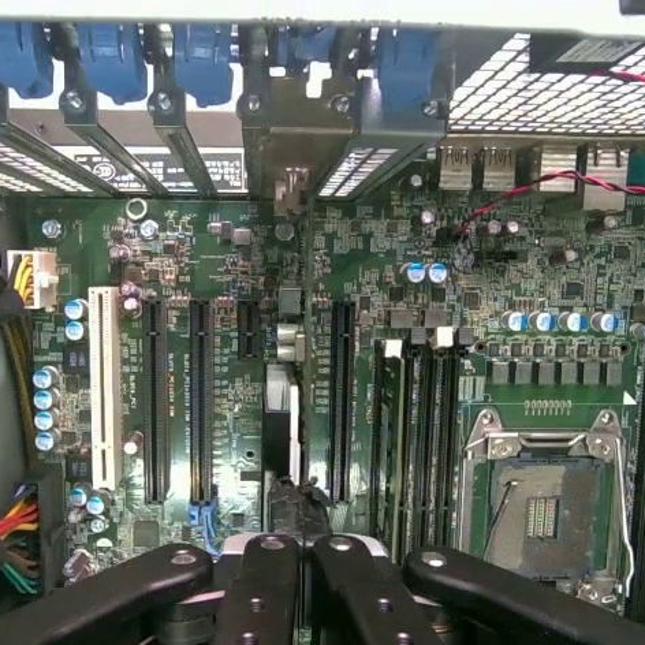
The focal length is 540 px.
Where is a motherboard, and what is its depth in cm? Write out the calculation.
Position in the image: (403, 355)
Edge pixels: (35, 365), (641, 398)
Size in pixels = sqrt((641 - 35)**2 + (398 - 365)**2) = 607 px
Real size ~ 27.3 cm
Distance from the camera = focal length * real size / size in pixels = 540 * 27.3 / 607 = 24.3 cm
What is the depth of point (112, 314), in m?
0.23
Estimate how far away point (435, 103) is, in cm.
12.2
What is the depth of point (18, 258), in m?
0.21
